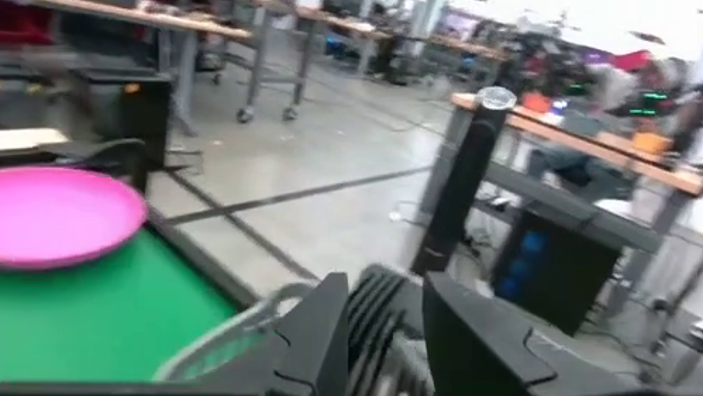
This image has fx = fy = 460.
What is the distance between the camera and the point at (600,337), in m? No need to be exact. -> 2.27 m.
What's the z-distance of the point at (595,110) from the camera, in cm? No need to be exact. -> 262 cm.
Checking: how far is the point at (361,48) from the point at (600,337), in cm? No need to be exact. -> 475 cm.
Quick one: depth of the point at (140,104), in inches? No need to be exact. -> 93 in.
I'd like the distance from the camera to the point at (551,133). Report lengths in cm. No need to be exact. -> 231 cm.
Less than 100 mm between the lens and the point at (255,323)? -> No.
